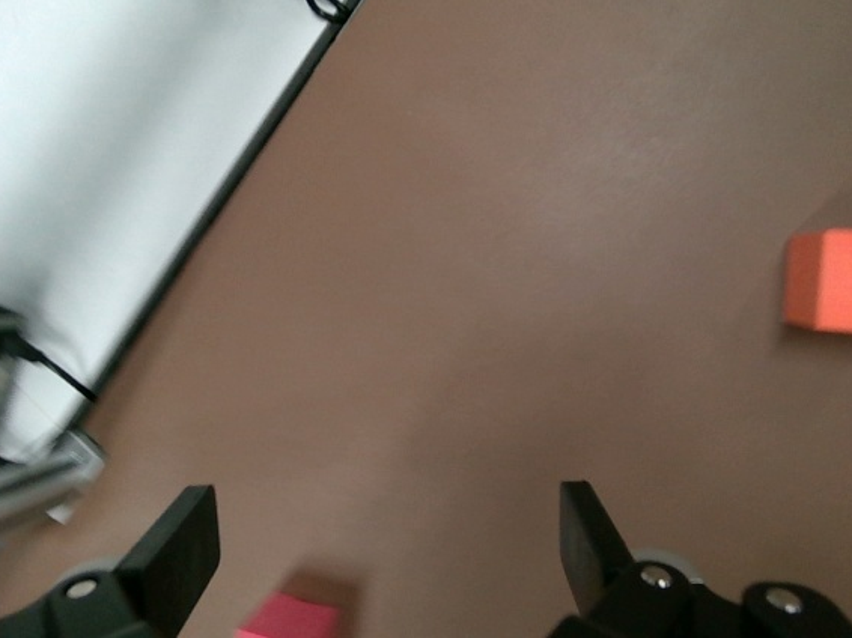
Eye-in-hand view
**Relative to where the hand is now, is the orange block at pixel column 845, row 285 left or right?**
That's right.

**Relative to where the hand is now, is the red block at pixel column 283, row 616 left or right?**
That's left.

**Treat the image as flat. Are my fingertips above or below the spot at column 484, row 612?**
In the image, the fingertips are above the spot at column 484, row 612.

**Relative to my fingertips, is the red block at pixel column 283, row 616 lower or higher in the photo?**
The red block at pixel column 283, row 616 is lower in the photo.

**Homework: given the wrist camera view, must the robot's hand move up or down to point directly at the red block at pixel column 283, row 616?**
Direction: down.

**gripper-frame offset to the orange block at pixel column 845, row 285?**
It's 27.0 cm to the right, 3.3 cm up and 19.6 cm forward.

